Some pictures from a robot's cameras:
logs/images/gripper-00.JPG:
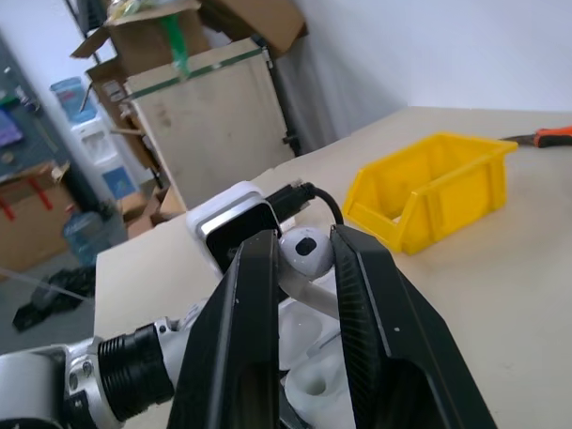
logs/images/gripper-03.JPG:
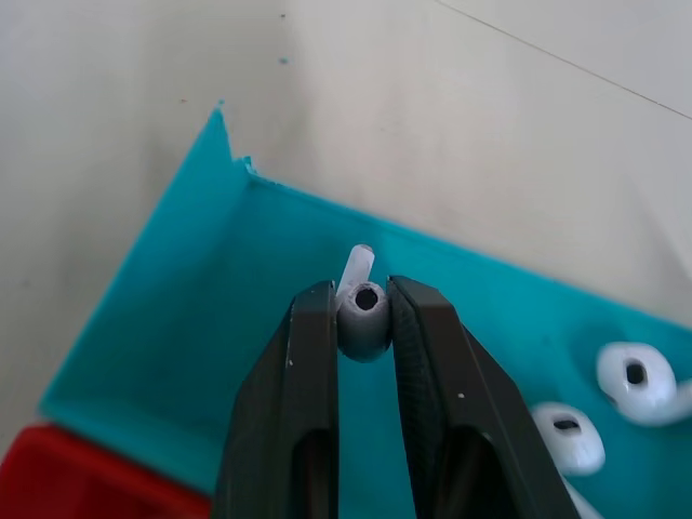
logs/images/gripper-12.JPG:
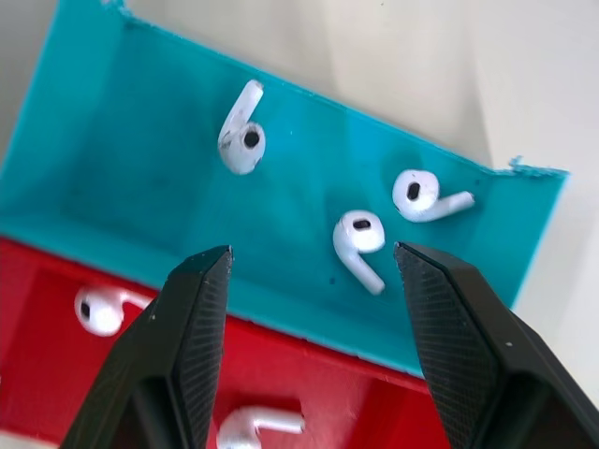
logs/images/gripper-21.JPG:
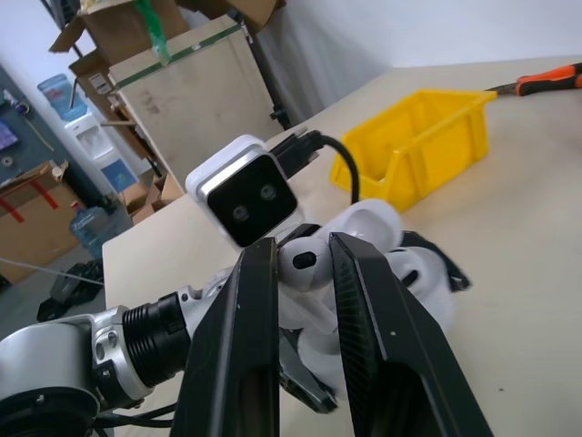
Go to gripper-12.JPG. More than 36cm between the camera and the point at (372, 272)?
no
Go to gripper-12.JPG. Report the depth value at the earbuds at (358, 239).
about 15.7cm
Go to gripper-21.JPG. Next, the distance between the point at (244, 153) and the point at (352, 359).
about 13.2cm
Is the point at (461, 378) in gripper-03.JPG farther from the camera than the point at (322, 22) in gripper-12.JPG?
no
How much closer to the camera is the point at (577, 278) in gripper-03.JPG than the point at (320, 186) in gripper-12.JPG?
2.2cm
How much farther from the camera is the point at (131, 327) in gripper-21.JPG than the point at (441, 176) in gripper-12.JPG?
5.8cm
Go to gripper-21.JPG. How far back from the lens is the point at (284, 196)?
about 18.9cm
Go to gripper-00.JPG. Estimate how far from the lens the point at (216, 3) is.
about 100.8cm
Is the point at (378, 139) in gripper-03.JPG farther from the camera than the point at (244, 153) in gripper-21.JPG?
no
